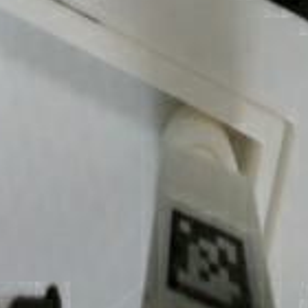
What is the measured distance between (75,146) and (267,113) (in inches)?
3.24

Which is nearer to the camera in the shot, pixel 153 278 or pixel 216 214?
pixel 153 278

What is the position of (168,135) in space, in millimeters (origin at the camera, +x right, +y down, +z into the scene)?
(6, -4, 142)

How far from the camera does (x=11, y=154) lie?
15.9 cm

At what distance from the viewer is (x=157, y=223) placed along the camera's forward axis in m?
0.093

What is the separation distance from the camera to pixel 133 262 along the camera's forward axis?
0.162 meters

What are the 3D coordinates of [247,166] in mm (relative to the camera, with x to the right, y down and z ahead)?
(36, 3, 131)

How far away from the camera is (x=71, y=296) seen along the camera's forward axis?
0.167 metres

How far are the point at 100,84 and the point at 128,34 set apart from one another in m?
0.032

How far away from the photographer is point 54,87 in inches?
6.02

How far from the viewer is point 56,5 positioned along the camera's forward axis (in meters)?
0.124

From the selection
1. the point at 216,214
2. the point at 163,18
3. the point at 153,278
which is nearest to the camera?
the point at 153,278

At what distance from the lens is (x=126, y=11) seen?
0.122 meters

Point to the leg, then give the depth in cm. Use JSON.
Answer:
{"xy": [212, 258], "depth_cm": 8.8}

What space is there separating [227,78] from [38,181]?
0.292ft

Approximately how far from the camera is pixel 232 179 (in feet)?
0.378

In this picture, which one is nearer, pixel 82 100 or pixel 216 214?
pixel 216 214
